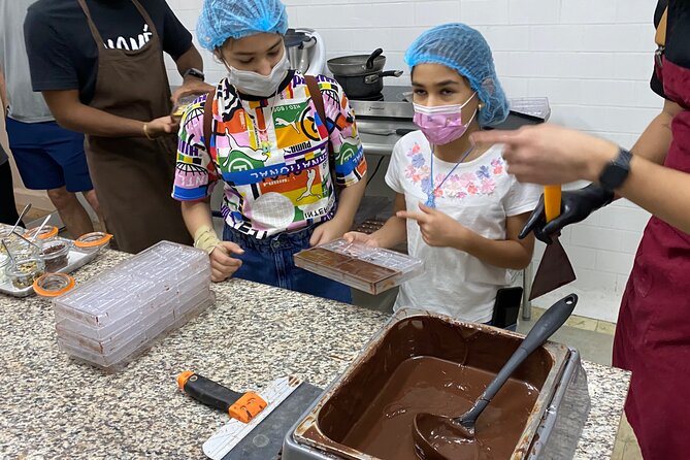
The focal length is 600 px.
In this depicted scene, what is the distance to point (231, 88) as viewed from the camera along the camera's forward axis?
1450mm

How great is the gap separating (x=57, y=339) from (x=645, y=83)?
218 cm

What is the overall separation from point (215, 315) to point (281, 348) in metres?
0.19

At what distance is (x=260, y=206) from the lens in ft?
4.79

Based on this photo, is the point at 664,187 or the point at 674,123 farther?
the point at 674,123

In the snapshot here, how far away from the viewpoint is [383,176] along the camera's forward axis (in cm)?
288

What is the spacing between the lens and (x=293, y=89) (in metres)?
1.45

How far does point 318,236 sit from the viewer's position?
1.44 metres

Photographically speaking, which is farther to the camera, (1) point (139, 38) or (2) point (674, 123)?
(1) point (139, 38)

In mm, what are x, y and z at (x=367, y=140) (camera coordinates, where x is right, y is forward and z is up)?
(88, 2320, 345)

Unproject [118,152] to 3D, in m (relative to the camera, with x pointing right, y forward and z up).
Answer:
(-0.78, 2.07, 0.27)

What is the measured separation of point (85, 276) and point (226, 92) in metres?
0.54

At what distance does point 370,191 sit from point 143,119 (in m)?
1.19

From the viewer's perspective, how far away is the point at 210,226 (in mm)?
1507

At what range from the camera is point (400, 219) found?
1.53 meters

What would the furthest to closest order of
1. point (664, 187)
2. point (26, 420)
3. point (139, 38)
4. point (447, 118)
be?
point (139, 38) > point (447, 118) > point (26, 420) > point (664, 187)

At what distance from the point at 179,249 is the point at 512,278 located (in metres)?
0.85

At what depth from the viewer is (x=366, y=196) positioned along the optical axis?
8.86 ft

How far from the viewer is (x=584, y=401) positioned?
2.84 ft

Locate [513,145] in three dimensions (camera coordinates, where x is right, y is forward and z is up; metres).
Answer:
(0.23, 0.80, 0.11)

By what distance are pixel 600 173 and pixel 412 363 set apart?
0.40 m

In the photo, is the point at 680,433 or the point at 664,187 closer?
the point at 664,187

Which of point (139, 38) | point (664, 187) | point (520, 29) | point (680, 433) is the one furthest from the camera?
point (520, 29)
